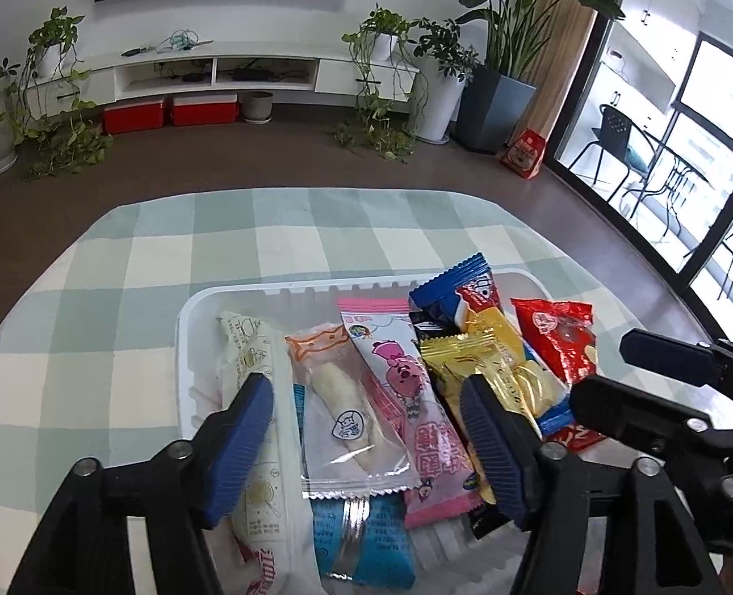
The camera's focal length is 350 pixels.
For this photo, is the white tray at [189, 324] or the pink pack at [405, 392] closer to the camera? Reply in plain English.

From the camera's viewpoint, the closer of the white tray at [189, 324] and the pink pack at [405, 392] is the pink pack.

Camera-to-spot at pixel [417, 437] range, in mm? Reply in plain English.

In camera coordinates, the spot at pixel [417, 437] has a depth of 142 millimetres.

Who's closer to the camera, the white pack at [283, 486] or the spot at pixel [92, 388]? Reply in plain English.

Of the spot at pixel [92, 388] and the white pack at [283, 486], the one nearer the lens is the white pack at [283, 486].

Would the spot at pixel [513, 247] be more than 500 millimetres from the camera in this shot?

No.

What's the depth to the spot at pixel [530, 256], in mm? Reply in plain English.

Seen from the camera, the spot at pixel [530, 256] lies at a depth of 356 millimetres.

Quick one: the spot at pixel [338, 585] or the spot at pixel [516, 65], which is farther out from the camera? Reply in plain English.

Depth comparison of the spot at pixel [516, 65] and the spot at pixel [338, 585]: the farther is the spot at pixel [516, 65].

